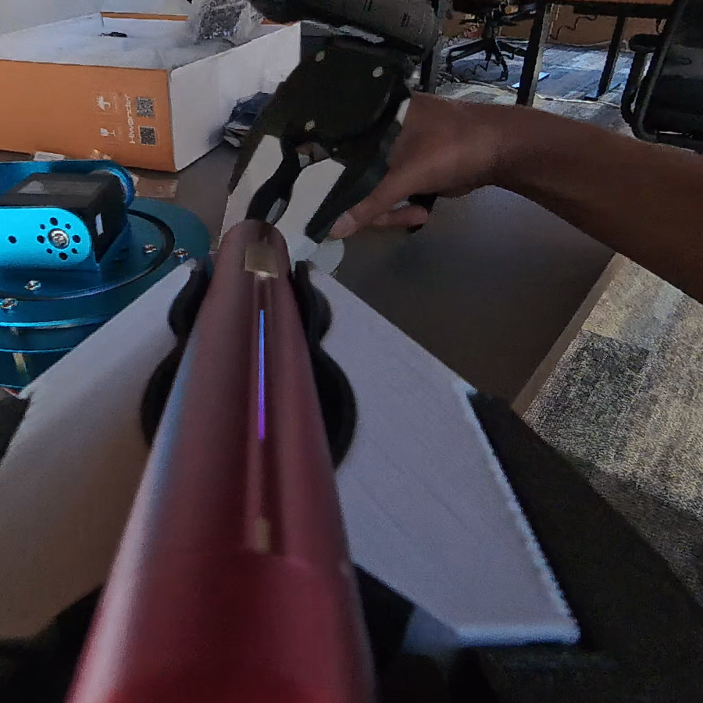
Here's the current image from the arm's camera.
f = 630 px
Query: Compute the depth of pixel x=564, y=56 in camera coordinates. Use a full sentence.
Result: Seen from the camera, pixel x=564, y=56 lies at a depth of 5.133 m.
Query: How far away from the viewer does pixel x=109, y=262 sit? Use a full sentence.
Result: Relative to the camera, pixel x=109, y=262 sits at a depth of 0.245 m.
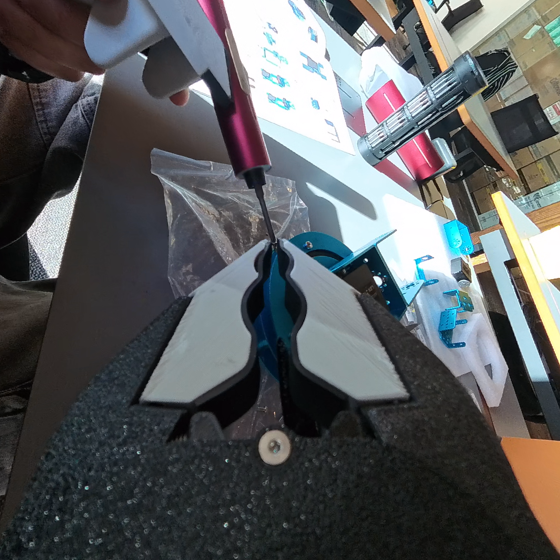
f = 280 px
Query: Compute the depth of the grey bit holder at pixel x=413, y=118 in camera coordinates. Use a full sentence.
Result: Seen from the camera, the grey bit holder at pixel x=413, y=118 lies at a depth of 0.414 m.
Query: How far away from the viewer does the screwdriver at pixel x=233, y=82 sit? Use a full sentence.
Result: Relative to the camera, the screwdriver at pixel x=233, y=82 sits at a depth of 0.131 m.
